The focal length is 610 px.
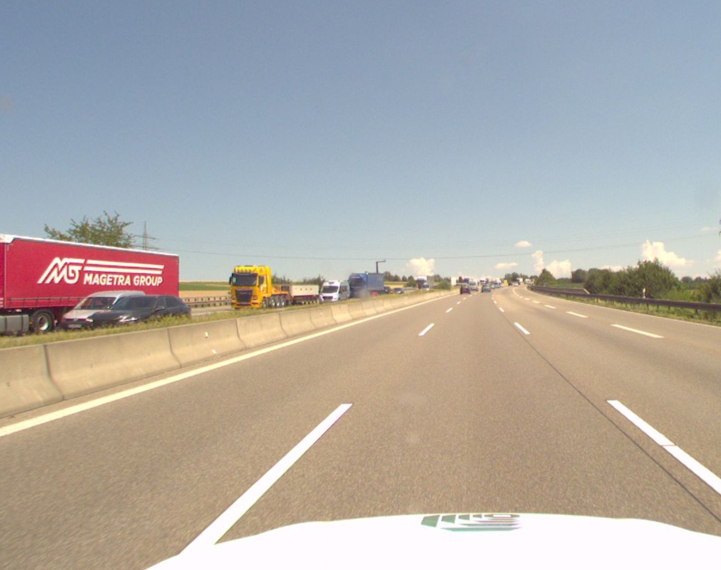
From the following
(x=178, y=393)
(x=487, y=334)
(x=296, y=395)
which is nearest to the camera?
(x=296, y=395)

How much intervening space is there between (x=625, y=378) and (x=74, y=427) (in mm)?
7908

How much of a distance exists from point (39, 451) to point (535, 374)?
23.8 ft

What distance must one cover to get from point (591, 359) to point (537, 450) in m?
7.50

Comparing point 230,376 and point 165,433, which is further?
point 230,376

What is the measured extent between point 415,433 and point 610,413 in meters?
2.49

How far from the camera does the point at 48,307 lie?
2839 centimetres

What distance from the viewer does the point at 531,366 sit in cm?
1153

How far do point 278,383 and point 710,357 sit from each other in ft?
28.8

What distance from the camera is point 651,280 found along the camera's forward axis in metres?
44.5

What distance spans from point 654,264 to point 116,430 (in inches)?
1908

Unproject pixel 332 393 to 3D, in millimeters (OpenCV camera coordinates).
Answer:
(-329, 1578, 9177)

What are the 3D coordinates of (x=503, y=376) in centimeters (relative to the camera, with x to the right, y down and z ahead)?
(252, 156, 1019)

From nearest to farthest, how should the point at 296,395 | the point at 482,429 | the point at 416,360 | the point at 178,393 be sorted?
1. the point at 482,429
2. the point at 296,395
3. the point at 178,393
4. the point at 416,360

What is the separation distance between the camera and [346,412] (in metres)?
7.71

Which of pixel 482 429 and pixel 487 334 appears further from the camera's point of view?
pixel 487 334

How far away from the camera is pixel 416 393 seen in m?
8.90

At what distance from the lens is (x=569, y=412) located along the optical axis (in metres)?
7.08

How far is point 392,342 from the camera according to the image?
17.5 meters

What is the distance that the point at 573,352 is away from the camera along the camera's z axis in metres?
13.7

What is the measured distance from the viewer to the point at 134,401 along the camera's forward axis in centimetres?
922

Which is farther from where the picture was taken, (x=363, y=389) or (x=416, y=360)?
(x=416, y=360)

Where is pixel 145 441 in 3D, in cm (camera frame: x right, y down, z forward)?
(-210, 158, 667)
